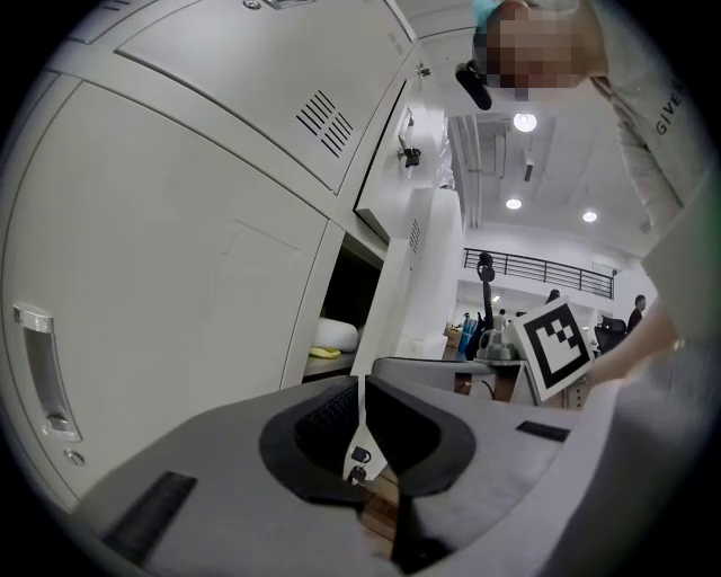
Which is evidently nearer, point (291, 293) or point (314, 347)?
point (291, 293)

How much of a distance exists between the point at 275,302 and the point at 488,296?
4.396 feet

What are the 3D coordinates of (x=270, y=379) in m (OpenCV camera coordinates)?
(-0.096, 0.096, 0.155)

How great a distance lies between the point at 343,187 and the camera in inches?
7.38

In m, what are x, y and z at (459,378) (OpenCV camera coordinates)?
(0.078, 0.072, 0.116)

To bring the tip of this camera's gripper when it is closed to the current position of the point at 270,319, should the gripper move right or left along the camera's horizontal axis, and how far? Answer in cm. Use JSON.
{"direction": "left", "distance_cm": 9.4}

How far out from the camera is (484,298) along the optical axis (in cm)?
106.9

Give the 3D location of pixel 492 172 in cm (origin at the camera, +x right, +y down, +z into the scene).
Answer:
(359.6, -319.1, 343.4)

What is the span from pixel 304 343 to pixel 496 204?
22.059 ft

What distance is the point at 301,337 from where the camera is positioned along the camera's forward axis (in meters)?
0.181

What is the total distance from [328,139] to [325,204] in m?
0.079

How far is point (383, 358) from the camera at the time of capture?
0.507ft

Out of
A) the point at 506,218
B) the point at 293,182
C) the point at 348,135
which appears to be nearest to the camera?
the point at 293,182

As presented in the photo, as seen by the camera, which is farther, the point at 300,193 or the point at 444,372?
the point at 300,193

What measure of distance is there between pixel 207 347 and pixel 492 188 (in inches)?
249.42

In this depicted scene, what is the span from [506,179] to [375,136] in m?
5.817

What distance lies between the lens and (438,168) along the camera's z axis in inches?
19.45

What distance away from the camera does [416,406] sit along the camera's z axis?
0.063 m

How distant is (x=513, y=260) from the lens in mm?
4540

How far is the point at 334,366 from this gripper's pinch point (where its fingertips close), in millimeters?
247

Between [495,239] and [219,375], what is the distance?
7086 millimetres

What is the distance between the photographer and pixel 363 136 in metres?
0.192

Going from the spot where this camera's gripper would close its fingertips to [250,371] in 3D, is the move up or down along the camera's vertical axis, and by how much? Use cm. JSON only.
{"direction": "down", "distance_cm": 2.5}

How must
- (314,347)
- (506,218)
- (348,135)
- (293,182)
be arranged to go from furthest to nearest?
(506,218) → (314,347) → (348,135) → (293,182)

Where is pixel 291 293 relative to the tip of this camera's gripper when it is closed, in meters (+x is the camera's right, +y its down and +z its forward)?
(-0.078, -0.049, 0.052)

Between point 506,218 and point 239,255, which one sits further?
point 506,218

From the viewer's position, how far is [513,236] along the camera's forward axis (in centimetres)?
457.5
